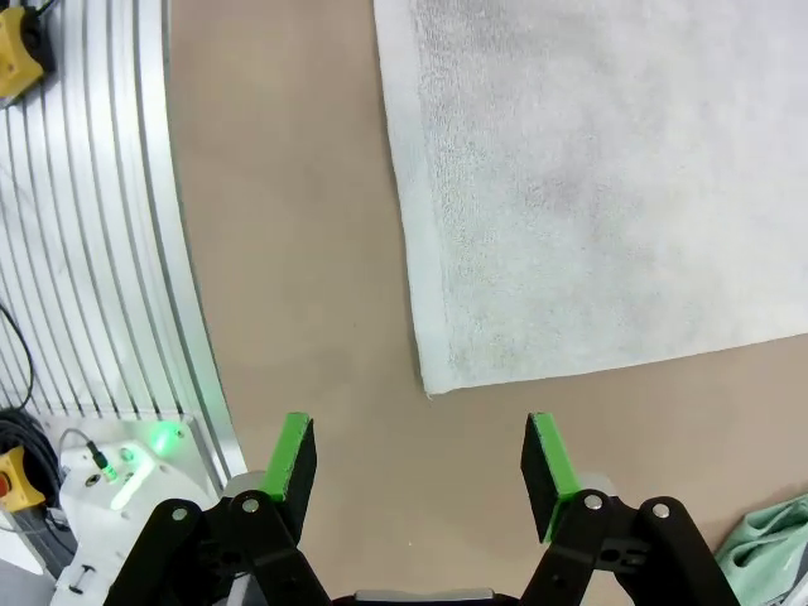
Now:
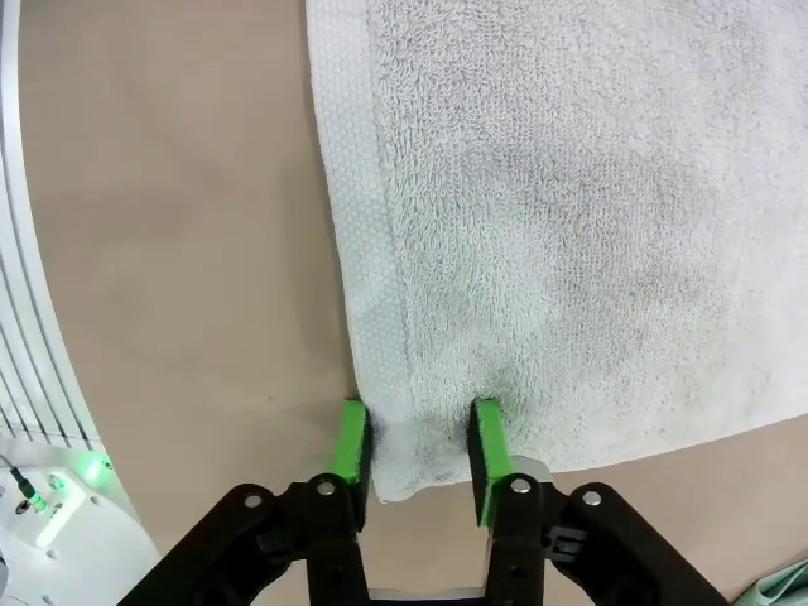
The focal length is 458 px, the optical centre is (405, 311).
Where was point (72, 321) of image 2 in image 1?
[210, 278]
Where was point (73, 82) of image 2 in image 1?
[221, 117]
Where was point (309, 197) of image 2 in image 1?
[383, 192]
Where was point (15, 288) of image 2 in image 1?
[100, 281]
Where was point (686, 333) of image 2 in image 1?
[626, 273]
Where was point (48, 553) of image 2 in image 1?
[122, 514]
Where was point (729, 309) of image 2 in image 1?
[657, 256]
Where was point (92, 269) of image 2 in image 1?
[232, 241]
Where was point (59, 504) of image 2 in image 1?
[131, 473]
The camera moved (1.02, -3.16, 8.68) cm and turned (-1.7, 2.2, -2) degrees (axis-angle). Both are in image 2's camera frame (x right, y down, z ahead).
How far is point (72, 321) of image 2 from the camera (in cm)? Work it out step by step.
Match in image 1: (210, 278)
Lens distortion: too large to triangulate
Estimated depth ≈ 13.6 cm
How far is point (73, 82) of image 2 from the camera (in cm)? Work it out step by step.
Match in image 1: (221, 117)
Lens distortion: too large to triangulate
Estimated depth ≈ 10.3 cm
